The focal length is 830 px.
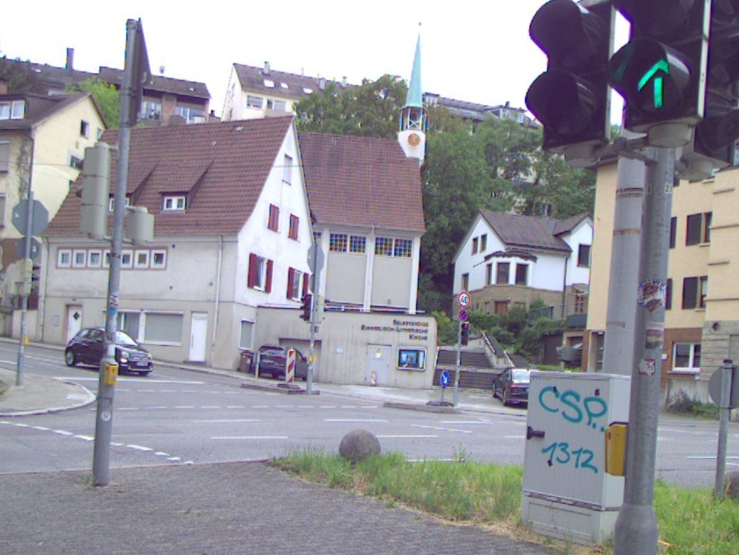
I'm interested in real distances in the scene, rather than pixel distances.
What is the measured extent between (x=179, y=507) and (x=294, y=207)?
39.1 m

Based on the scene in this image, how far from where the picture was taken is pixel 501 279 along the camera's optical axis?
6365 centimetres

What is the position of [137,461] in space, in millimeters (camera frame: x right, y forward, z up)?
(-2577, 8871, -1957)

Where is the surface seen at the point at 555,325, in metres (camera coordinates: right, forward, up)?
(12.22, 56.50, -3.22)

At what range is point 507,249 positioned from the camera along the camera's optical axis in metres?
63.7

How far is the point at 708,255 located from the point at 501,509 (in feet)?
110

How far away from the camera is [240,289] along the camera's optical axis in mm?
39847

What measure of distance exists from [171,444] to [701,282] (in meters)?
32.3

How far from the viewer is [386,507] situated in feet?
23.8

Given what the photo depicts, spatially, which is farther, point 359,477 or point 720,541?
point 359,477

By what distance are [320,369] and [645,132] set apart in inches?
1470

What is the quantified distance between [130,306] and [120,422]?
97.2ft

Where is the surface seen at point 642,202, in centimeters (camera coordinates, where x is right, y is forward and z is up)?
(105, 339, 27)

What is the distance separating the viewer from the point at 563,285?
65.1m

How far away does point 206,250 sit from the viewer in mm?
39675

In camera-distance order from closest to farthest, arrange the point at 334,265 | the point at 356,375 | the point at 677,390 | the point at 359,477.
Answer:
the point at 359,477
the point at 677,390
the point at 356,375
the point at 334,265

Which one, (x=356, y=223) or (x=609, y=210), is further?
(x=356, y=223)

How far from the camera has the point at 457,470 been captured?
9038 millimetres

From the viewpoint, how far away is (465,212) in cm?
7414

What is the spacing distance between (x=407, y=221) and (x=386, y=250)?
2331 mm

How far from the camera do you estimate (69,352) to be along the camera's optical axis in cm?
2856

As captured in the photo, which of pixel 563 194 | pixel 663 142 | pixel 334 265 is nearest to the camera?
pixel 663 142

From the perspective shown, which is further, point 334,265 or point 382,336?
point 334,265
